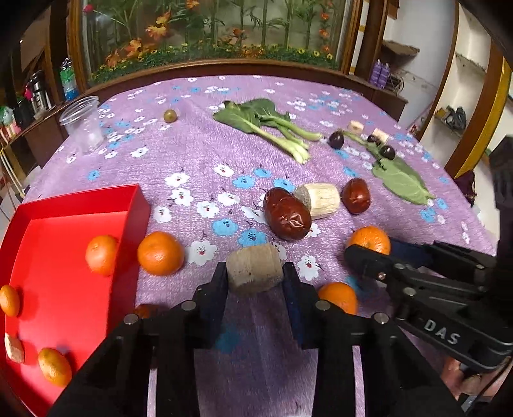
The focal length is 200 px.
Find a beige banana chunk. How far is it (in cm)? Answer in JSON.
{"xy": [255, 273], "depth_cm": 10.3}
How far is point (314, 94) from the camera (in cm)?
43.9
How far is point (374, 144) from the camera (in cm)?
27.8
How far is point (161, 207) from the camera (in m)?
0.171
